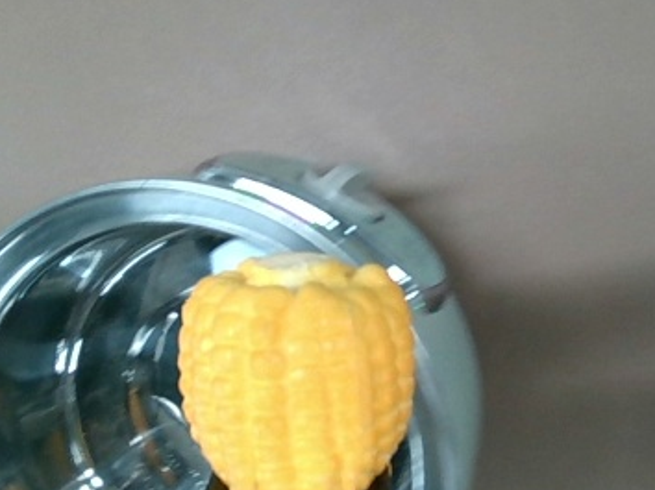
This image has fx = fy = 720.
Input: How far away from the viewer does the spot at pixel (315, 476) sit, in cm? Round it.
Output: 13 cm
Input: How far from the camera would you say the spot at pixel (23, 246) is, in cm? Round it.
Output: 30 cm
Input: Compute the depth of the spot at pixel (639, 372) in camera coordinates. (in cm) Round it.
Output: 37 cm
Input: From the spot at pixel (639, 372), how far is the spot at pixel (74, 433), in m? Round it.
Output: 0.30 m
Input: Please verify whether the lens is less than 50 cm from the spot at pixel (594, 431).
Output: yes
